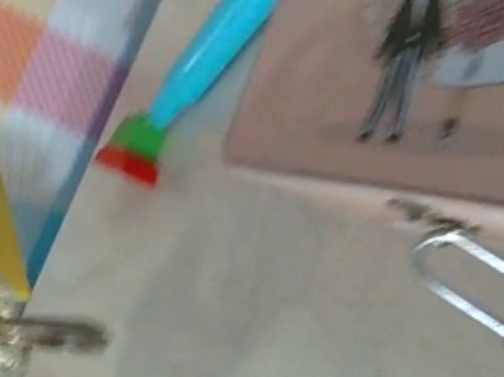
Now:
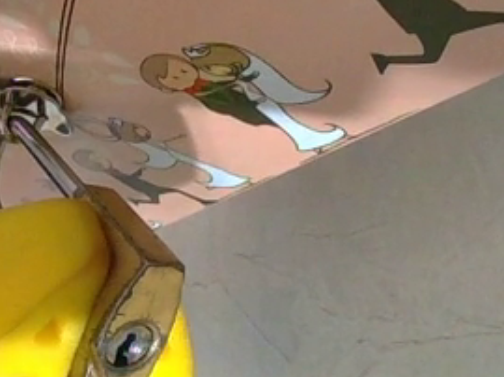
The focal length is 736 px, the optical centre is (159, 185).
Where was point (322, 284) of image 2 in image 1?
[412, 345]
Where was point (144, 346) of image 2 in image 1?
moved
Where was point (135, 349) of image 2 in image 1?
moved
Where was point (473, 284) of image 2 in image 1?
out of view
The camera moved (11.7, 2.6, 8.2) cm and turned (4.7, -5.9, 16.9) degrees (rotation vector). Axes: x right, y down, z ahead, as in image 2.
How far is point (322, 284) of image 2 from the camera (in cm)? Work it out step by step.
In image 1: (412, 345)
Lens distortion: small
Corrected for the turn = (412, 345) rotated by (-4.7, 5.9, -16.9) degrees = (552, 319)
Parallax in x = 552 - 322 = 230 px
Pixels from centre = 552 - 159 = 393 px
Depth = (focal length × move right - pixels from centre × move ahead) / parallax = (736 × 11.7 - 393 × 8.2) / 230 = (8611.2 - 3222.6) / 230 = 5388.6 / 230 = 23.4 cm
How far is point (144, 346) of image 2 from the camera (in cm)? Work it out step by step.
In image 1: it moved, so can't triangulate
Depth ≈ 11.7 cm
